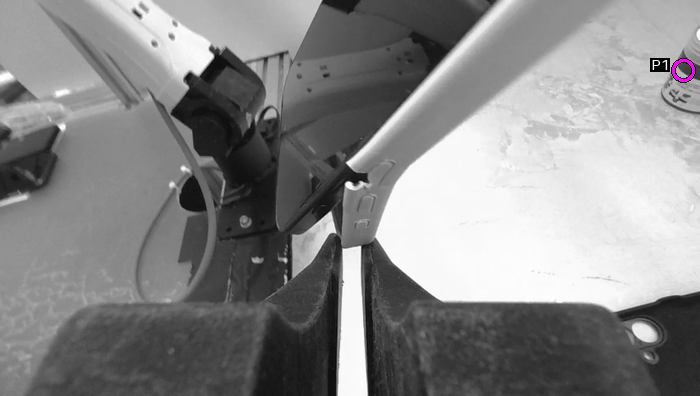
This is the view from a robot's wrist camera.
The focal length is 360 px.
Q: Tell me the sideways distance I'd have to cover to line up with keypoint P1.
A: Right by 34.2cm.
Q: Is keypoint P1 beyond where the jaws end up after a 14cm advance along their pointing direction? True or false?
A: True.
